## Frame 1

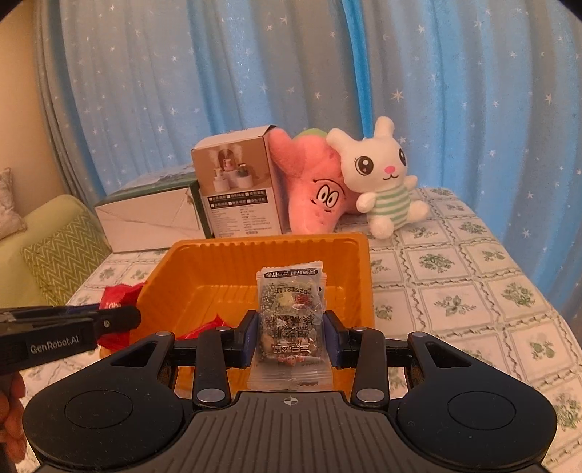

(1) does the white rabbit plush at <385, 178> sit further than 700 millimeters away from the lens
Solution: no
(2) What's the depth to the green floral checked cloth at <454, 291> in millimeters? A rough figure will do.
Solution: 305 millimeters
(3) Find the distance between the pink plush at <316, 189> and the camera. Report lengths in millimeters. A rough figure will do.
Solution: 447 millimeters
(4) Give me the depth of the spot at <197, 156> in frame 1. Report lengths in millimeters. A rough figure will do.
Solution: 434 millimeters
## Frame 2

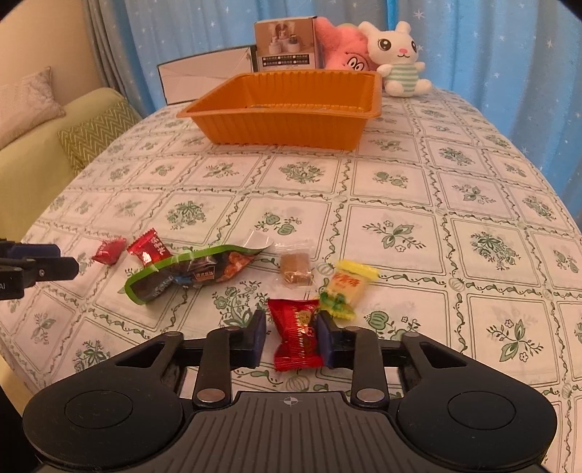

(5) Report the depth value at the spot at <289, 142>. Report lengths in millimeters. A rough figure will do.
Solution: 341 millimeters
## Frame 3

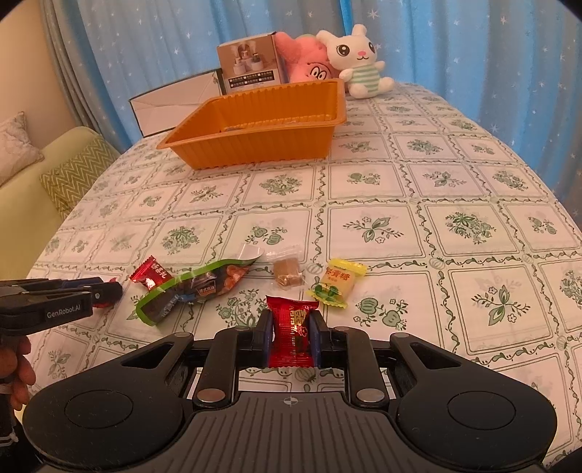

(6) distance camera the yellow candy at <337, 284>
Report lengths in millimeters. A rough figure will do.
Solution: 196 millimeters
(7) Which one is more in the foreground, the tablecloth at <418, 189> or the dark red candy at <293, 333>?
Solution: the dark red candy
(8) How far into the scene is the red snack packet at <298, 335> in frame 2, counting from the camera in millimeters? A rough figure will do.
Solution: 133 millimeters
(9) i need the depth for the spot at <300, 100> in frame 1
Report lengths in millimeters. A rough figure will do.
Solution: 607 millimeters
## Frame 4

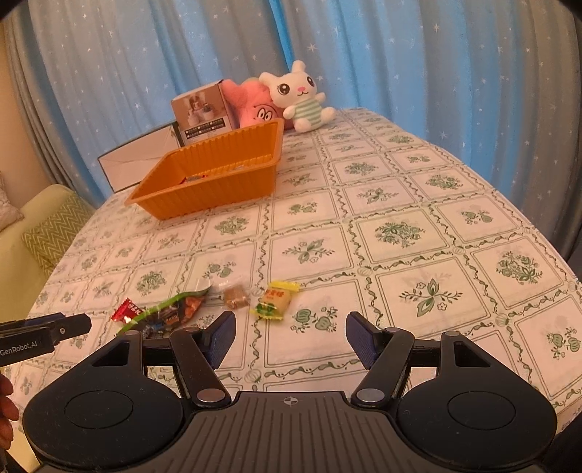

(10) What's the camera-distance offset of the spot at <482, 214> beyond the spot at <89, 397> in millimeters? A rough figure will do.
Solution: 216 millimeters
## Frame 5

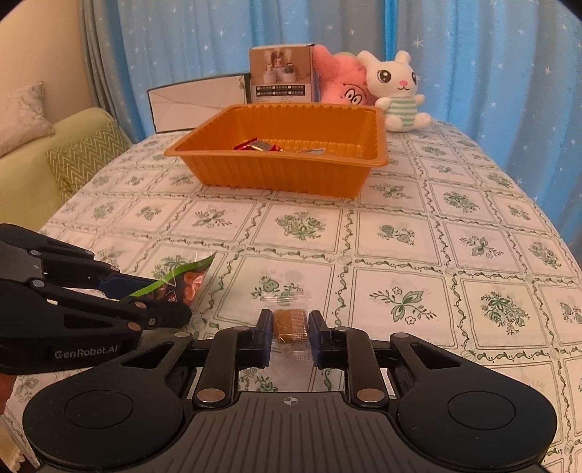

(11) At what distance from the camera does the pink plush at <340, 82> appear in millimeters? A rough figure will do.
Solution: 494 millimeters
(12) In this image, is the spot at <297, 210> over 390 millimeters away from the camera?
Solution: no
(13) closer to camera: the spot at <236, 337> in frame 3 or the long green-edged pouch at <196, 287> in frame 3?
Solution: the spot at <236, 337> in frame 3
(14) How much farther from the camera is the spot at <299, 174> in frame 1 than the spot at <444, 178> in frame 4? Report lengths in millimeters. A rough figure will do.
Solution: 112 millimeters
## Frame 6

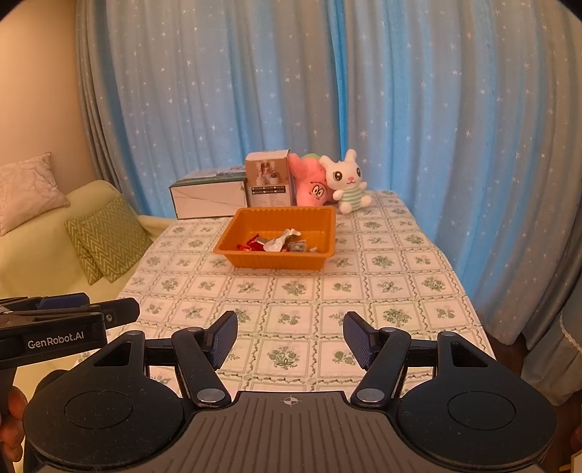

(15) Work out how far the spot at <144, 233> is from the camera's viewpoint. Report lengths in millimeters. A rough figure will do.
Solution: 1425 millimeters
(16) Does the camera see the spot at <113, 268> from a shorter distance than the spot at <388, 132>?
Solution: no
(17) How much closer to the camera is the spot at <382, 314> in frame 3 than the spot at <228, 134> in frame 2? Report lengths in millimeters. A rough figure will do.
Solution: 171 millimeters
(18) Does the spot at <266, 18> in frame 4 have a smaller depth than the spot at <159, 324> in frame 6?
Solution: no
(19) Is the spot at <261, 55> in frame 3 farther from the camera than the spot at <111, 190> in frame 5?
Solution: yes
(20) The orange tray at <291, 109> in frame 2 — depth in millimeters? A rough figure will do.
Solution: 286 millimeters
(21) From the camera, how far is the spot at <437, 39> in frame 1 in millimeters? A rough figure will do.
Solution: 381 millimeters
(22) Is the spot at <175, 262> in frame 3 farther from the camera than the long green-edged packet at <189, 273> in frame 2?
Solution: yes
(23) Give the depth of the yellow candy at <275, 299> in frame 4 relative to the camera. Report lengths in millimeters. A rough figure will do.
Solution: 237 millimeters
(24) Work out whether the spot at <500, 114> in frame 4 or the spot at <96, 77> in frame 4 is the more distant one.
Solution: the spot at <96, 77> in frame 4
